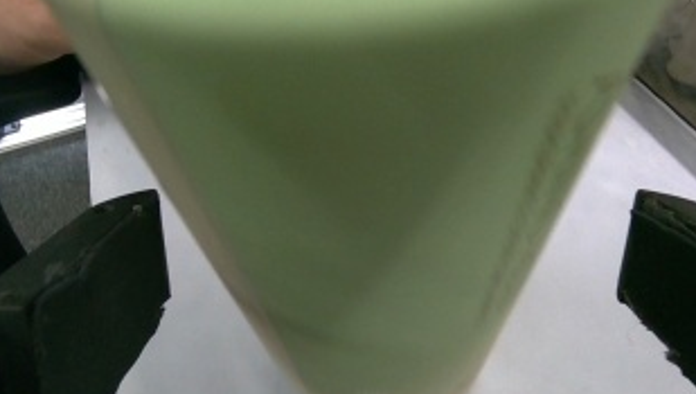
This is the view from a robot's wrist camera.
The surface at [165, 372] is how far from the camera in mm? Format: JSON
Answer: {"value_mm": 204}
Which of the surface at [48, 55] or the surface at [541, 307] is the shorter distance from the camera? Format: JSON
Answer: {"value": "surface at [541, 307]"}
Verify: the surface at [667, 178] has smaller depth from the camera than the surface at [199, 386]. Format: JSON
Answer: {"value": false}
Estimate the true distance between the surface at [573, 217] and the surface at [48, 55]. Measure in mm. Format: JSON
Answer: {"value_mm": 287}
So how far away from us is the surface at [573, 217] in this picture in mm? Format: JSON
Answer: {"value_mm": 230}
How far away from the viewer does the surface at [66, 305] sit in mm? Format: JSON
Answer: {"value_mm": 63}
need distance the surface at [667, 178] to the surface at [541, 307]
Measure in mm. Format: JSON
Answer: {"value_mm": 99}
